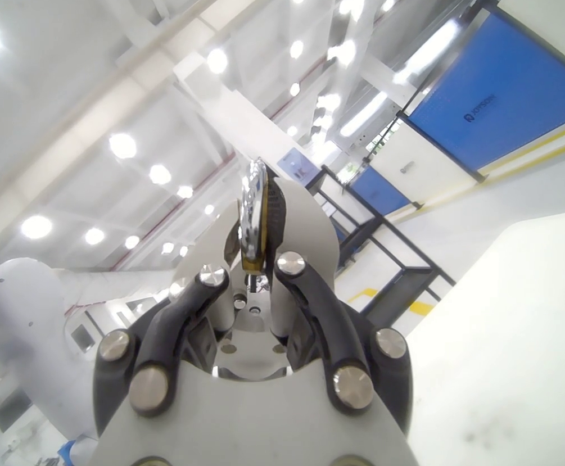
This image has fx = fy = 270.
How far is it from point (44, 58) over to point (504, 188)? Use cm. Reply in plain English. Somewhere around 402cm.
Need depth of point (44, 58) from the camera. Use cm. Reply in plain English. Around 188cm.
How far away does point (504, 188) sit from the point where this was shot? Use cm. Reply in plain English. Somewhere near 229cm.
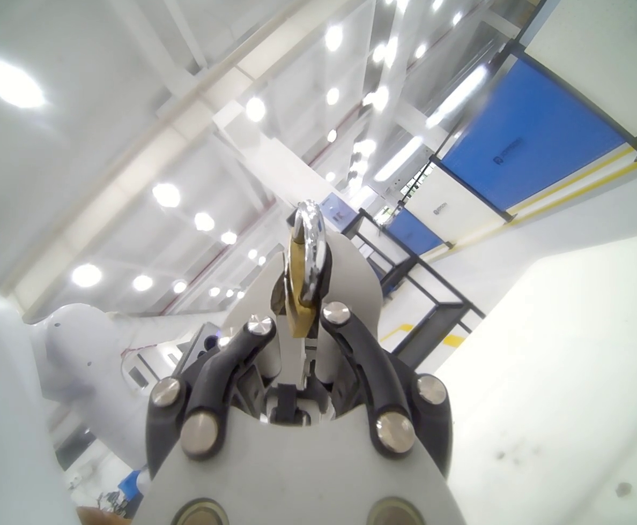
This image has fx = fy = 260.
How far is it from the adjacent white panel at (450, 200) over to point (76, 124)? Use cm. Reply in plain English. Somewhere around 399cm.
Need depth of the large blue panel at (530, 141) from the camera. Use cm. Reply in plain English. Around 206cm.
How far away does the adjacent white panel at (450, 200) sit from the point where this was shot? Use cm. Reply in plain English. Somewhere near 328cm.
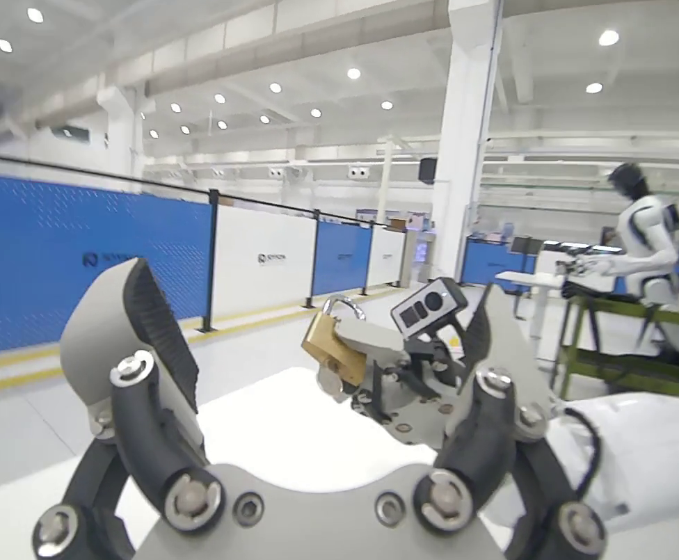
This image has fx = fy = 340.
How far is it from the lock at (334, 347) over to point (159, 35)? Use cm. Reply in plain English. Somewhere around 977cm.
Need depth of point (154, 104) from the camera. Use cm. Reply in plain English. Around 834cm.
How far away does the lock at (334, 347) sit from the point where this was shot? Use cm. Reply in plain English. Somewhere near 22cm.
